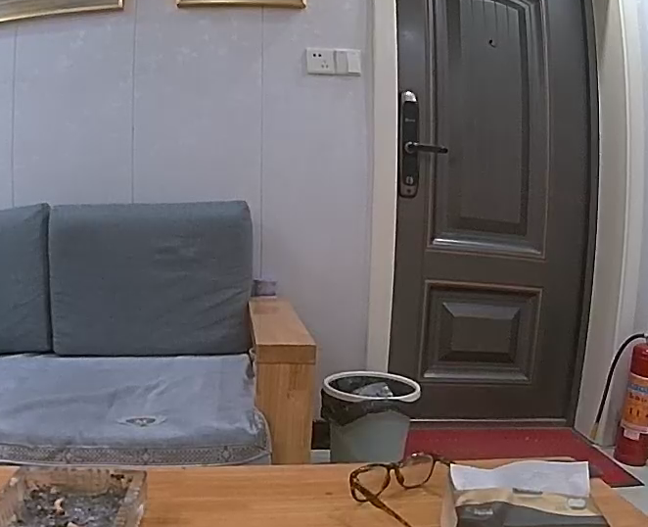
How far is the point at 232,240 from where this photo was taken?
1705mm

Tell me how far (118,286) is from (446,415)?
4.253ft

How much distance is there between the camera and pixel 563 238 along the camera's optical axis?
2218 millimetres

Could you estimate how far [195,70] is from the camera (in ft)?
5.751

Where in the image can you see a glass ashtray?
[58,523]

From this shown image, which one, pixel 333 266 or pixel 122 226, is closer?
pixel 122 226

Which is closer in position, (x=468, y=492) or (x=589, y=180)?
(x=468, y=492)

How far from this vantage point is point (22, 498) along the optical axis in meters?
0.526

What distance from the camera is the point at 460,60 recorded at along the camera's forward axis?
2088 millimetres

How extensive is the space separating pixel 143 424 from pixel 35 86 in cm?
116.5

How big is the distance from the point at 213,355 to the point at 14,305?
2.008 feet

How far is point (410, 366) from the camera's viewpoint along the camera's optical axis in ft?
7.090

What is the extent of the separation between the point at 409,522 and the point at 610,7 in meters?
2.199

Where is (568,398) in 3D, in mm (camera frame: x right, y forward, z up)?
(1016, 2285, -499)

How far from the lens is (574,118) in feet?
7.142

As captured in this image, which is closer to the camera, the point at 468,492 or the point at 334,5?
the point at 468,492

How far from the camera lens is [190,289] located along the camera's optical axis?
1674mm

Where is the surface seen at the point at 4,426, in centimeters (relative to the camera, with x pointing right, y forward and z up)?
(-64.4, 105.3, -30.7)
